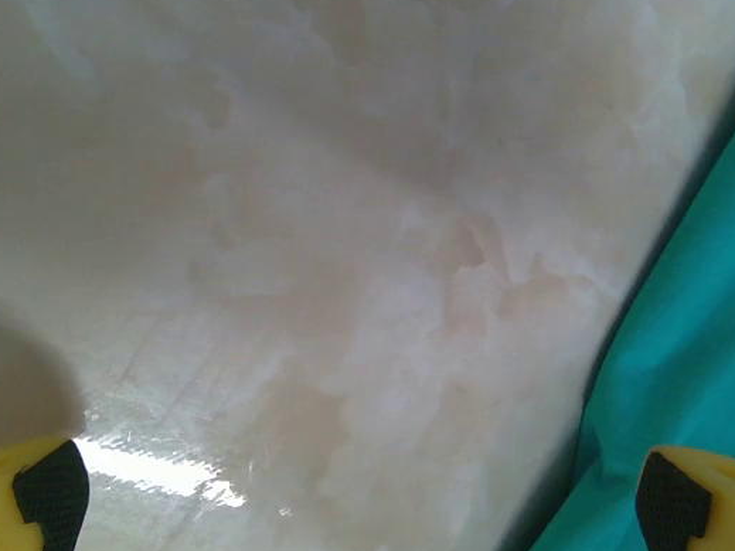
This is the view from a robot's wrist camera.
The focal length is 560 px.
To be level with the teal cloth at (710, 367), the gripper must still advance 3 inches.
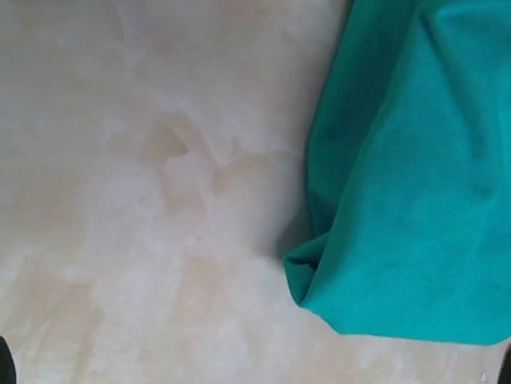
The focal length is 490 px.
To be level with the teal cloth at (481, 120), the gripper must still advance 3 inches.
